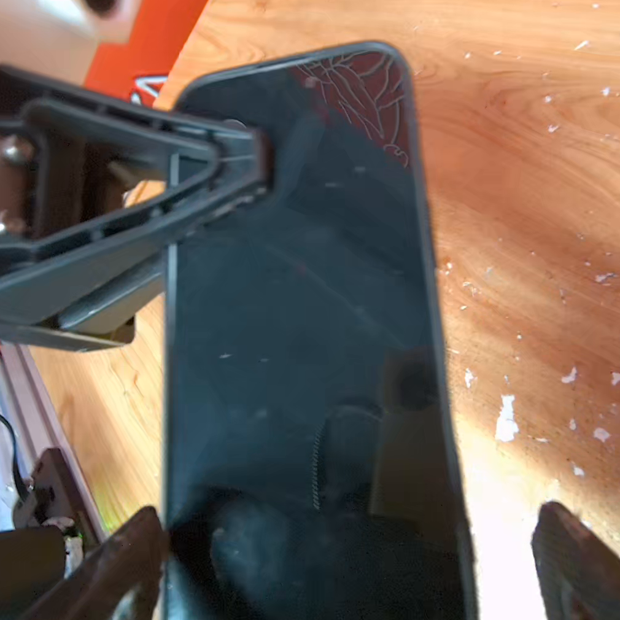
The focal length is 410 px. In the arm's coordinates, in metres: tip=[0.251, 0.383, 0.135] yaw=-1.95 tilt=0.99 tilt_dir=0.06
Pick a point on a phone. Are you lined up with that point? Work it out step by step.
Phone: at (317, 570)
Where the gripper would land if it went straight down: (346, 525)
Offset right in the image ≈ -0.005 m
Offset up in the image ≈ -0.009 m
Image right, in the arm's axes = (cos(yaw), sin(yaw)) = (cos(-1.95), sin(-1.95)) = (-0.370, -0.929)
Image up, in the arm's axes = (-sin(yaw), cos(yaw)) = (0.929, -0.370)
Move = offset right · image right + offset up · image up = -0.005 · (-0.370, -0.929) + (-0.009) · (0.929, -0.370) = (-0.007, 0.008) m
Goal = tip + move = (0.251, 0.383) + (-0.007, 0.008) = (0.244, 0.391) m
Length of the move = √((-0.007)² + 0.008²) = 0.011 m
Lined up (within 0.02 m)? 0.011 < 0.02, so yes
